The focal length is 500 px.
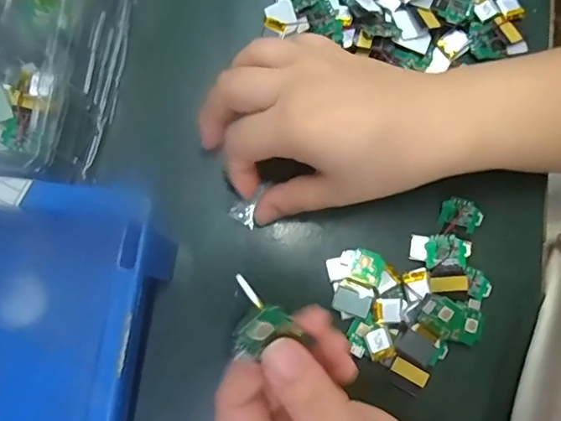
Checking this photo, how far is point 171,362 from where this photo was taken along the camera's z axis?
314 millimetres

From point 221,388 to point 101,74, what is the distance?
7.43 inches

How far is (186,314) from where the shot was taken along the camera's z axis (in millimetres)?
330

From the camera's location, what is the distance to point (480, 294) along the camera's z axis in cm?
29.6

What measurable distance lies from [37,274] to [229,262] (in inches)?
4.89

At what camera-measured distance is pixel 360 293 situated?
29.1 centimetres

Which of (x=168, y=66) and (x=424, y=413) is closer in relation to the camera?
(x=424, y=413)

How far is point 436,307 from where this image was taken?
0.28m

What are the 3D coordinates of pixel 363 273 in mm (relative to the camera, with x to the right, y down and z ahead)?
(49, 37, 294)

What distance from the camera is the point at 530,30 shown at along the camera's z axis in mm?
331

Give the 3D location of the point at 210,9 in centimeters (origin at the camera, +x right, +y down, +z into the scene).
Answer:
(-5.3, -15.3, 38.0)

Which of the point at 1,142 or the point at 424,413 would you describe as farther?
the point at 424,413

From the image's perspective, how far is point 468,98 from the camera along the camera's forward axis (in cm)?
26.1

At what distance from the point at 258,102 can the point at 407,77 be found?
8.1 cm

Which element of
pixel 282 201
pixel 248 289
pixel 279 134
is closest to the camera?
pixel 248 289

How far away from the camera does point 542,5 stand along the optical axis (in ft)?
1.11

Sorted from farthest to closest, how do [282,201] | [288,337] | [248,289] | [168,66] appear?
[168,66], [282,201], [248,289], [288,337]

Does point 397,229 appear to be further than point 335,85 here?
Yes

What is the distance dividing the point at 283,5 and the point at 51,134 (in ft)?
0.54

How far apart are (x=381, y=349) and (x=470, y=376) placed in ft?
0.20

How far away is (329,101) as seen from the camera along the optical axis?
0.25 meters

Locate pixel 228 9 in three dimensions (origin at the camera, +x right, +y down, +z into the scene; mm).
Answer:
(-40, -153, 382)
